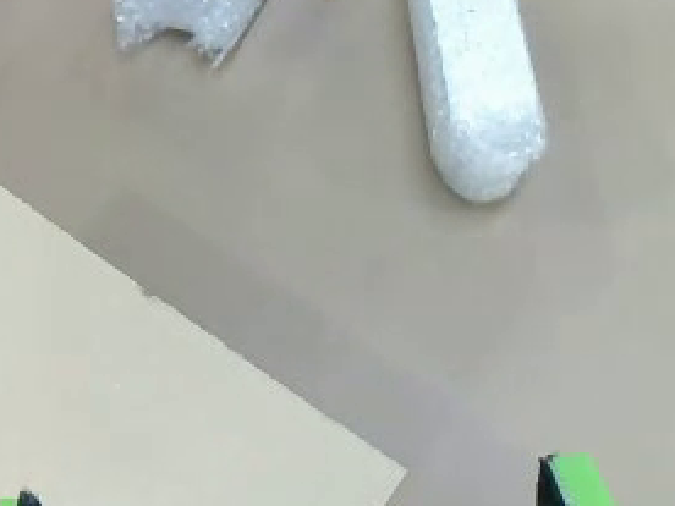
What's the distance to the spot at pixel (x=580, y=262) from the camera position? 20.1 inches
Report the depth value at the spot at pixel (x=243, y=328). 19.5 inches
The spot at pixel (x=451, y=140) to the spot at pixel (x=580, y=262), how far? 4.5 inches
